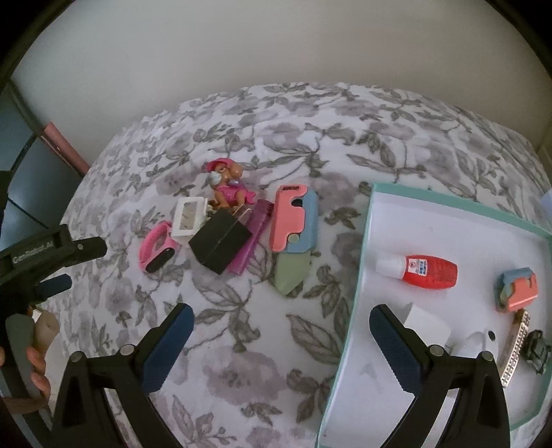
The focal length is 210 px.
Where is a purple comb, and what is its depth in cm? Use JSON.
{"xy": [261, 213], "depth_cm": 21.1}
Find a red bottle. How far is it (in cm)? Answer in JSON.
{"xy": [424, 271], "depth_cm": 13.9}
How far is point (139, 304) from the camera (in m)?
0.212
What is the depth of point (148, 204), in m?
0.281
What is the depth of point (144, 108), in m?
0.494
